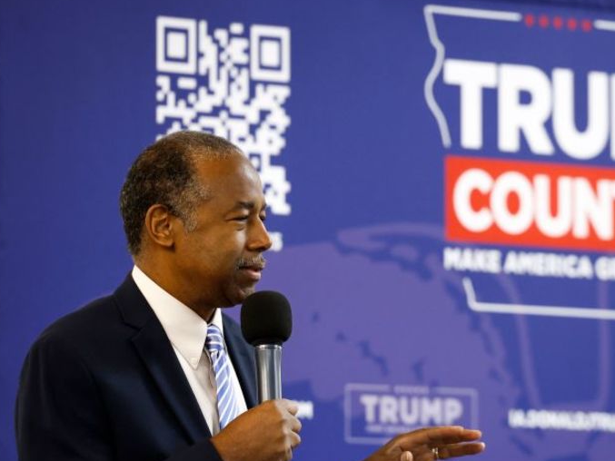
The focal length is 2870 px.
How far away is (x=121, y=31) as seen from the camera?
8.36 metres

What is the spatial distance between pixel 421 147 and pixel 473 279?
1.44 feet

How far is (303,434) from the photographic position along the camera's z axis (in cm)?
825

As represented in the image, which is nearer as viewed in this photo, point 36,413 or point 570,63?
point 36,413

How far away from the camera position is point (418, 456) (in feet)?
15.9

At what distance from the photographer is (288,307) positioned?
4.67 m

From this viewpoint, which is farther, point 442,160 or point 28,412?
point 442,160

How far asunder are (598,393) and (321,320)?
1054 mm

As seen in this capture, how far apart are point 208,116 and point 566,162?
140 centimetres

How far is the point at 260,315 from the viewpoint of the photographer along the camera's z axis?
4551 mm

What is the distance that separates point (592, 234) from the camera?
30.3ft

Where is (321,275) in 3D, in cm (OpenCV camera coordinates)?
(4, 13, 851)

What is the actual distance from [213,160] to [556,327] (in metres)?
4.32

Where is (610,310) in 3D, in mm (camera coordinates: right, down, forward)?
(967, 256, 9149)

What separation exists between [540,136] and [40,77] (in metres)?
1.87

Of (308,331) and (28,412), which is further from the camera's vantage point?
(308,331)

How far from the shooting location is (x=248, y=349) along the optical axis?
16.7 feet

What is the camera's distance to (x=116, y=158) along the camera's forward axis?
8194 mm

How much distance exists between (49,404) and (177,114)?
4.09 metres

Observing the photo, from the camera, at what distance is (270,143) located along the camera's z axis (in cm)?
852

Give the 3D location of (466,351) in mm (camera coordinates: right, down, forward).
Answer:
(485, 370, 8766)
